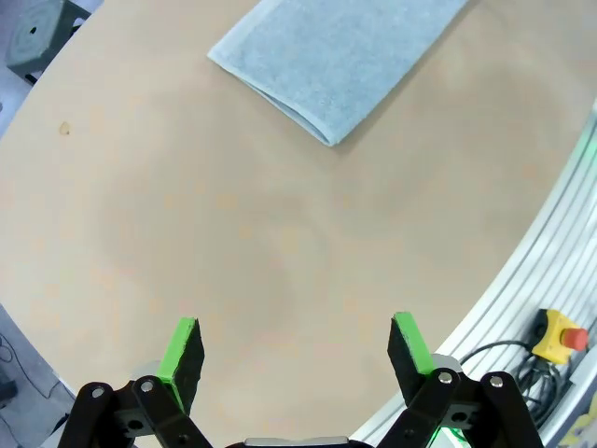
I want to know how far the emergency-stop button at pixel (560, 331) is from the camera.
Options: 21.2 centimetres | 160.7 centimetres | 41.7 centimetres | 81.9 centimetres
41.7 centimetres
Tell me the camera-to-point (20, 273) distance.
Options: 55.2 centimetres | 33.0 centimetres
33.0 centimetres
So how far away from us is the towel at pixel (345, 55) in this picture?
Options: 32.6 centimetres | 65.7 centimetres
32.6 centimetres
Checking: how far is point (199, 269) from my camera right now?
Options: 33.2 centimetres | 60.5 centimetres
33.2 centimetres
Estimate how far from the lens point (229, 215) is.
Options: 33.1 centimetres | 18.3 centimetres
33.1 centimetres
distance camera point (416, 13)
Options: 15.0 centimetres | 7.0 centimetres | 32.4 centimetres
32.4 centimetres
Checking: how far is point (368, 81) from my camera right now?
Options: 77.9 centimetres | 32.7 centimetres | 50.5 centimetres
32.7 centimetres
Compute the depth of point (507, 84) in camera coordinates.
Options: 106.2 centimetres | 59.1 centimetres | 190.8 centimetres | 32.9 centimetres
32.9 centimetres
